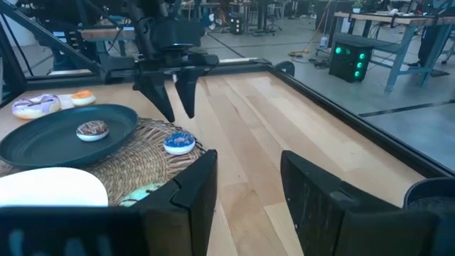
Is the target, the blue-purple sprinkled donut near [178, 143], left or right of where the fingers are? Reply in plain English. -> In the photo, the blue-purple sprinkled donut near [178, 143] is found to the left of the gripper.
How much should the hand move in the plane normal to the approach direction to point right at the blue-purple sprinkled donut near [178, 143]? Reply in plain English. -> The sideways and vertical offset from the gripper's axis to the blue-purple sprinkled donut near [178, 143] is 8.5 centimetres left and 9.4 centimetres down.
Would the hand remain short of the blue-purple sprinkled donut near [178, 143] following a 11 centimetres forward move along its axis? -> Yes
